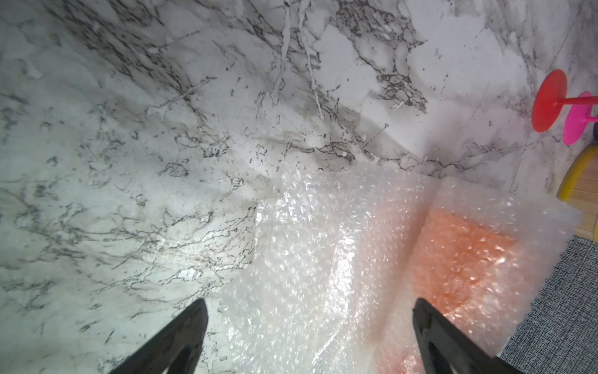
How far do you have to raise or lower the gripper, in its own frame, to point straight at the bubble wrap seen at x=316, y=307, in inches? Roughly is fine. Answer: 4 down
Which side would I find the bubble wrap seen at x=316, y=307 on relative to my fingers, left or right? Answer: right
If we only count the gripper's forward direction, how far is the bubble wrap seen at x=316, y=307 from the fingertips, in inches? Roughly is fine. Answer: 3
